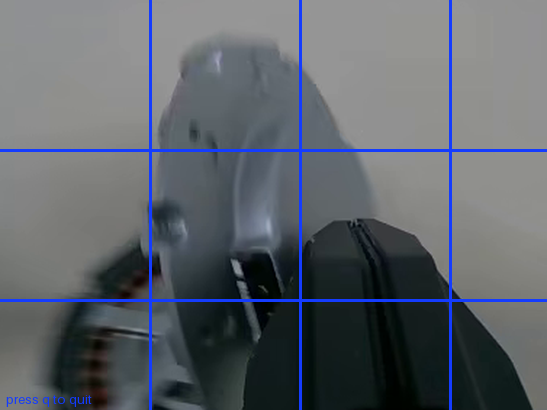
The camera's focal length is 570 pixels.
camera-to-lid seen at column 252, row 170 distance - 97 millimetres.
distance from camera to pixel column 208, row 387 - 87 millimetres.
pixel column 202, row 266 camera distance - 87 millimetres.
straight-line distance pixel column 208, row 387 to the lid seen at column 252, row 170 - 35 millimetres.
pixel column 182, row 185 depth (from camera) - 86 millimetres.
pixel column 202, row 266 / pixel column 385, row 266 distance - 29 millimetres.
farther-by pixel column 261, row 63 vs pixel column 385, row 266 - 31 millimetres.
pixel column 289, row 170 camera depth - 104 millimetres.
